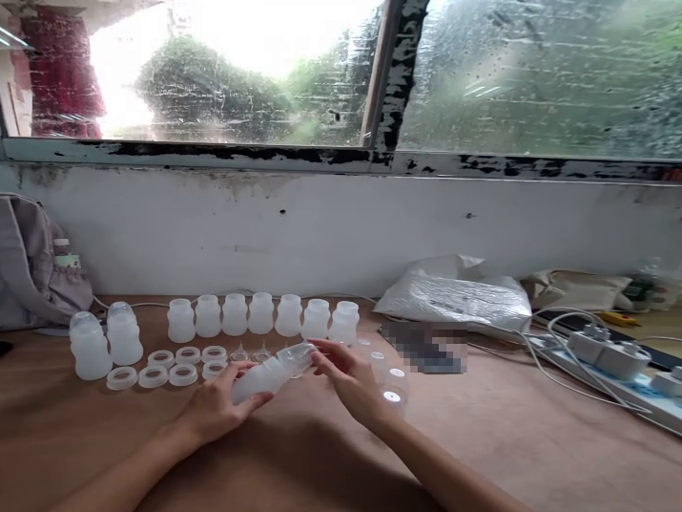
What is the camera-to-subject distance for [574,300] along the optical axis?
999 millimetres

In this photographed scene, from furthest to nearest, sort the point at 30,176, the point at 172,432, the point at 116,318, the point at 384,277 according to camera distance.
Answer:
the point at 384,277
the point at 30,176
the point at 116,318
the point at 172,432

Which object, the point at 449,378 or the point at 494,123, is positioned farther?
the point at 494,123

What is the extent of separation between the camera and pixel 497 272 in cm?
99.4

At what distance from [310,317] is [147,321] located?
1.118 feet

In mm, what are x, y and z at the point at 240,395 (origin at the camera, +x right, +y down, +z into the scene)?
(-117, 222, 343)

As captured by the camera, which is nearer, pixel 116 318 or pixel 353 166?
pixel 116 318

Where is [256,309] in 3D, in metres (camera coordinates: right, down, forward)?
(-0.162, 0.140, 0.576)

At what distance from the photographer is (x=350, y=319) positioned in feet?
1.905

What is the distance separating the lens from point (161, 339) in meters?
0.512

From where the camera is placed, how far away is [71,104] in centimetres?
164.3

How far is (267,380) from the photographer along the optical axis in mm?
370

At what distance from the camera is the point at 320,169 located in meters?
0.742

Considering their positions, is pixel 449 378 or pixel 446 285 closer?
pixel 449 378

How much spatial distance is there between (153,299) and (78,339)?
0.360 meters

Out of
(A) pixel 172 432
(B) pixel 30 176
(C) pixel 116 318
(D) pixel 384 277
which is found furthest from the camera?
(D) pixel 384 277

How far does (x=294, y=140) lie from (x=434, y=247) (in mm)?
501

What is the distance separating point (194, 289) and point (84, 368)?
37.0 cm

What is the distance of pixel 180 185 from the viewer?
61.2cm

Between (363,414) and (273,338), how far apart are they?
29.6cm

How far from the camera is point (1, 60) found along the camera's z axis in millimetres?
1422

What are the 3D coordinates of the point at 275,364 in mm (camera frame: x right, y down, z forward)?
(-82, 185, 382)

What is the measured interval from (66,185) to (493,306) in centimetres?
98.7
